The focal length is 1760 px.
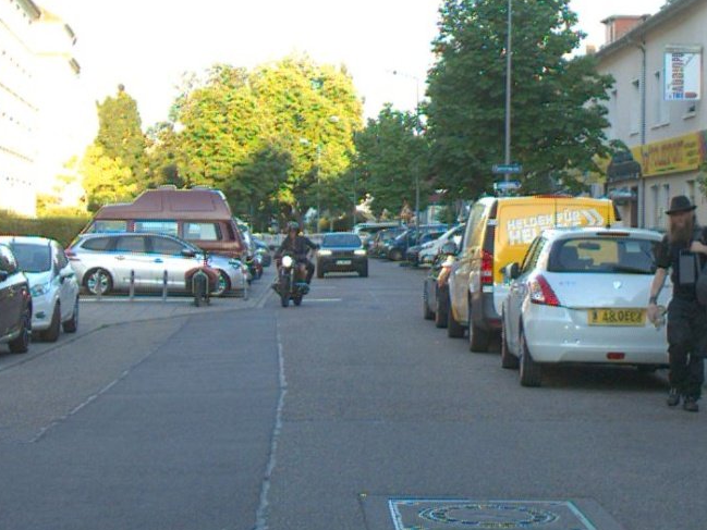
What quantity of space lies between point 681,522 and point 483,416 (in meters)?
4.85

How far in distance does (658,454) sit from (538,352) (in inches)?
200

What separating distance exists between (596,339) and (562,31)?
36.3 meters

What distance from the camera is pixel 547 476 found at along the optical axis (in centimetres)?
1024

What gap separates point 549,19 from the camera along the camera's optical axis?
5100 centimetres

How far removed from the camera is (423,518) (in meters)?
8.88

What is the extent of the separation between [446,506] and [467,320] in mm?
15113

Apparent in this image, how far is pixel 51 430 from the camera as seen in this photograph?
12758 mm

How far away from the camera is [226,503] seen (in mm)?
9117

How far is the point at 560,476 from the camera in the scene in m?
10.3

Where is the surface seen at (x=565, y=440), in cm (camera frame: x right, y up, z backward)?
(146, -115, -1213)

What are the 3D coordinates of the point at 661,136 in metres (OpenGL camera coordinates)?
(9.84, 3.93, -56.15)

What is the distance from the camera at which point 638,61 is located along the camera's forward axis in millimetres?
60354

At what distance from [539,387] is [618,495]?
21.6 feet

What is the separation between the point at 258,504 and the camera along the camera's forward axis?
926 cm

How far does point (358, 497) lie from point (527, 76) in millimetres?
42395

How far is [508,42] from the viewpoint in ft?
169

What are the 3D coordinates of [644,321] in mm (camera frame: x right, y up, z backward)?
(2681, -494, -16192)
